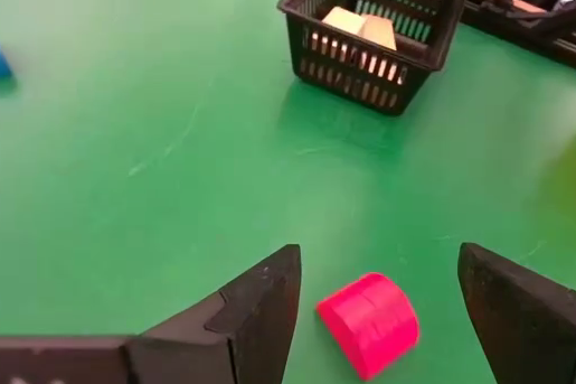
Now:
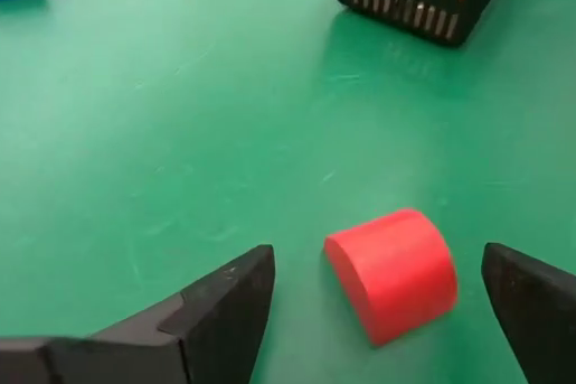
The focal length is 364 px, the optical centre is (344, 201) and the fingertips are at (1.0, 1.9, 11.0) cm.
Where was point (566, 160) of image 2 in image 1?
[481, 213]
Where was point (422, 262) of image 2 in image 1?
[392, 315]
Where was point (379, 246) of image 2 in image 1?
[361, 305]
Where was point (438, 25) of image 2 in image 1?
[382, 99]
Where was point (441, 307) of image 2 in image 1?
[408, 348]
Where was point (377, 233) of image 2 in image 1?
[358, 294]
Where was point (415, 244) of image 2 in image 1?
[387, 301]
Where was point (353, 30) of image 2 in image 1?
[310, 102]
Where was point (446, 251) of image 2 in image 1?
[409, 304]
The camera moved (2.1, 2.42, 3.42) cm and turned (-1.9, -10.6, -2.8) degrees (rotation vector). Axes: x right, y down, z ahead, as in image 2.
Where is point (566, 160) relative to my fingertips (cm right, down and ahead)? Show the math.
Same point in image 1: (481, 213)
Lens distortion: small
Without the rotation = (481, 213) rotated by (1.9, 10.6, 2.8) degrees = (564, 211)
Shift in y = 211 - 160 = 51 px
Pixels from centre = 211 - 201 = 10 px
Depth = (focal length · move down - pixels from centre · move ahead) / shift = (364 · 2.42 - 10 · 3.42) / 51 = (880.88 - 34.2) / 51 = 846.68 / 51 = 16.6 cm
Right of the camera ≈ 10.3 cm
Down from the camera ≈ -1.9 cm
From the fingertips = (right, down, depth) - fingertips = (10.3, -1.9, 16.6) - (1.0, 1.9, 11.0) = (9.3, -3.8, 5.6) cm
Between the fingers? no
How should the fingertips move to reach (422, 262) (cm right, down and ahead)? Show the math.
Same point in image 1: (392, 315)
Lens distortion: small
Without the rotation = (392, 315) rotated by (1.9, 10.6, 2.8) degrees = (457, 310)
Shift in y = 310 - 262 = 48 px
Pixels from centre = 310 - 201 = 109 px
Depth = (focal length · move down - pixels from centre · move ahead) / shift = (364 · 2.42 - 109 · 3.42) / 48 = (880.88 - 372.78) / 48 = 508.1 / 48 = 10.6 cm
Right of the camera = (x - centre x) · depth / focal length = (422 - 344) · 10.6 / 364 = 2.3 cm
Down from the camera = (y - centre y) · depth / focal length = (262 - 201) · 10.6 / 364 = 1.8 cm
From the fingertips = (right, down, depth) - fingertips = (2.3, 1.8, 10.6) - (1.0, 1.9, 11.0) = (1.3, -0.1, -0.4) cm
Between the fingers? yes
